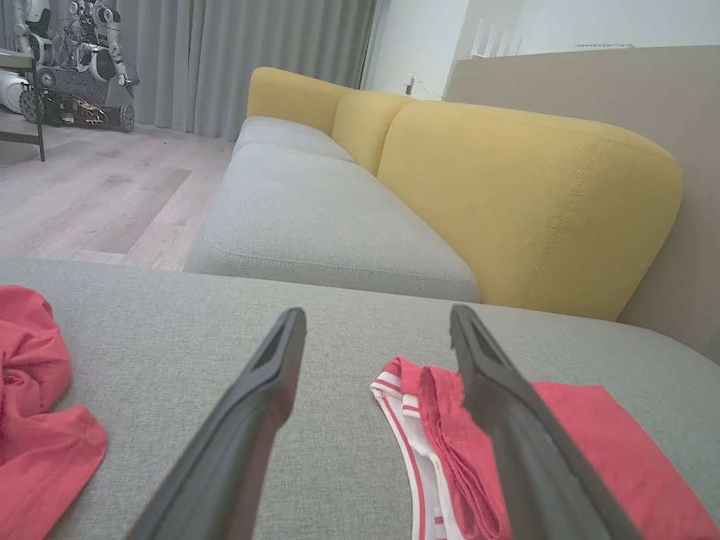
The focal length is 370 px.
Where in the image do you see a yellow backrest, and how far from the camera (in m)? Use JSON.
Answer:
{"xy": [532, 203], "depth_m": 0.703}

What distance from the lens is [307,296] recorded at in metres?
0.448

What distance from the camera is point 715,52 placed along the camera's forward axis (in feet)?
2.247

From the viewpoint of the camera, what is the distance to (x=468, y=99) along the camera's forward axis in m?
1.619

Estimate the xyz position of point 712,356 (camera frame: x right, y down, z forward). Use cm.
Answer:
(69.3, 16.9, 66.0)

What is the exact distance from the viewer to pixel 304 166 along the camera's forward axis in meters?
1.197

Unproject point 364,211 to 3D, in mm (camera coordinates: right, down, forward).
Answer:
(11, -136, 859)

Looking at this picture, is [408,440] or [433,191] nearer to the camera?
[408,440]

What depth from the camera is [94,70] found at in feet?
8.790

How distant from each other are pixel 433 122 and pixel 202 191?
128.6cm

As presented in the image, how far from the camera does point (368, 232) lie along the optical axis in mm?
745

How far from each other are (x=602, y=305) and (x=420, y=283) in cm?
41.3

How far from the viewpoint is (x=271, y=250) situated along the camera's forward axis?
625 millimetres

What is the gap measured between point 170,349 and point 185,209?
150.9 centimetres

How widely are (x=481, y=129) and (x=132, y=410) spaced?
0.945m

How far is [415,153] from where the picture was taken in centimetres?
127.7

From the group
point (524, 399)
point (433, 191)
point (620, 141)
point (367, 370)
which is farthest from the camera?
point (433, 191)
